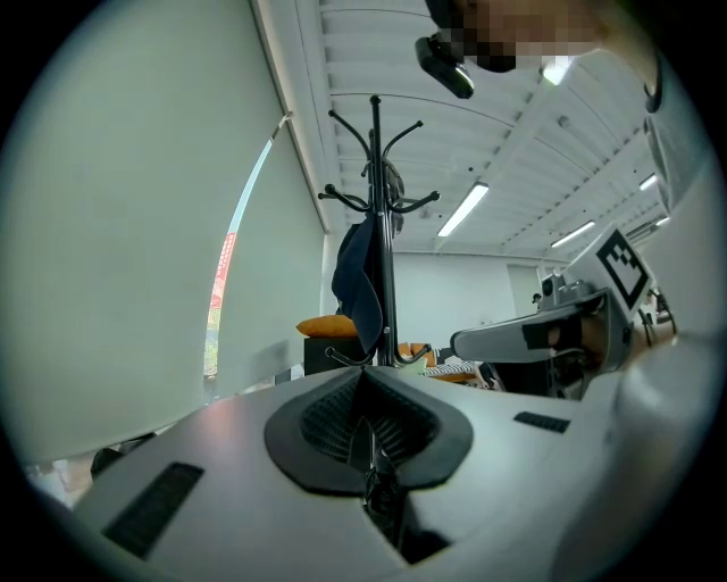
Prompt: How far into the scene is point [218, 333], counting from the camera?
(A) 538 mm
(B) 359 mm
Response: A

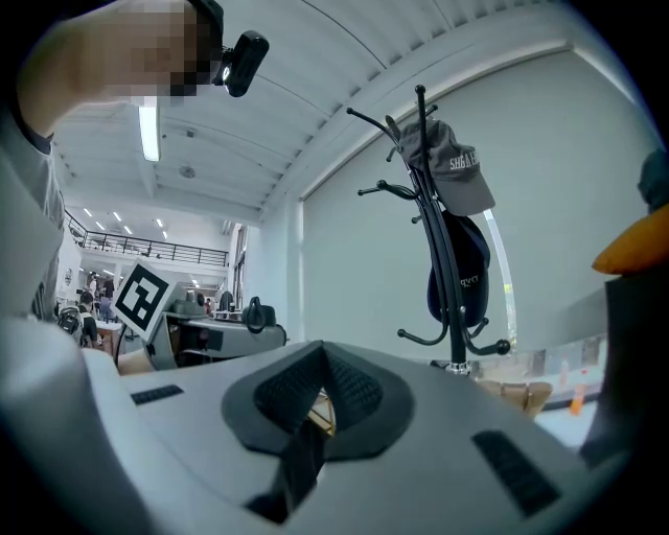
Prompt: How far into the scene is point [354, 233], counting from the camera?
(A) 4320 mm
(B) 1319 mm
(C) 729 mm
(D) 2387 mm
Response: B

